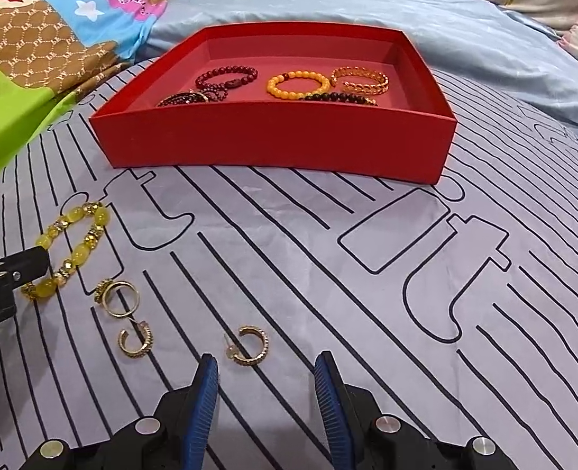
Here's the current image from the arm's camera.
From the lens, the spot at x=43, y=137 is about 11.8 inches away.
The distance from the camera to the spot at x=386, y=396 is 4.8 inches.
From where the picture was taken, the spot at x=274, y=105 is about 6.9 inches away.
Taking depth into account, the spot at x=274, y=105 and the spot at x=58, y=144 are 10.0 inches apart.
The depth at the spot at x=58, y=144 is 10.9 inches.
The distance from the camera to the spot at x=176, y=263 comes out to 6.7 inches.
The spot at x=311, y=293 sits 6.1 inches from the camera.
